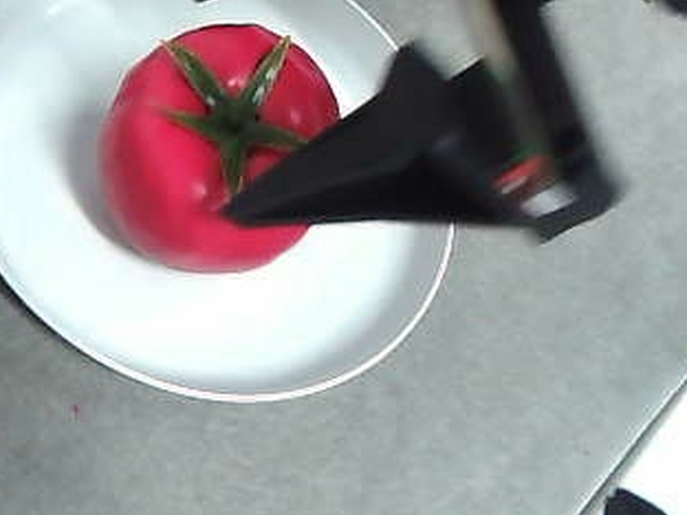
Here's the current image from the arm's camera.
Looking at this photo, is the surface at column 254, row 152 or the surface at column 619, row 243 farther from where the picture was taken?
surface at column 619, row 243
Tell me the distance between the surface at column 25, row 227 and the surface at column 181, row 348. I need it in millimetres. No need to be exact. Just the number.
66
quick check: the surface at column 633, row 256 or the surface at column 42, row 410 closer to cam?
surface at column 42, row 410
